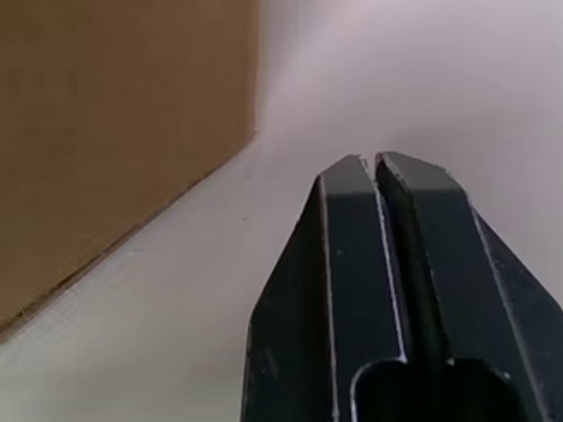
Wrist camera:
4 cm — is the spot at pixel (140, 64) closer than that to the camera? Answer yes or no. No
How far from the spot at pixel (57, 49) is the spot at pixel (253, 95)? 4.4 cm
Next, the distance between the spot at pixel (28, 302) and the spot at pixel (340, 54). 6.9 cm
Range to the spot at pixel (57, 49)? 6.9 cm
